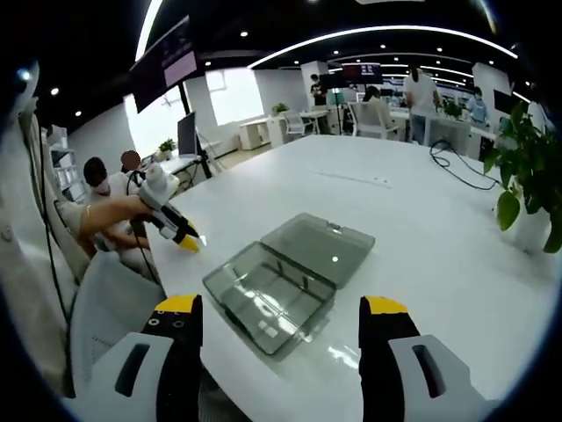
viewer distance to pixel (203, 100) ... 4.04 meters
depth to pixel (248, 230) ... 0.42 meters
camera depth of pixel (392, 121) ... 1.72 meters
depth excess of pixel (218, 74) over pixel (161, 261) ... 3.56 meters
distance from camera to pixel (239, 150) ... 4.99 meters
pixel (243, 334) camera range ... 0.22 meters
d(pixel (161, 261), pixel (248, 230)) ... 0.24 meters
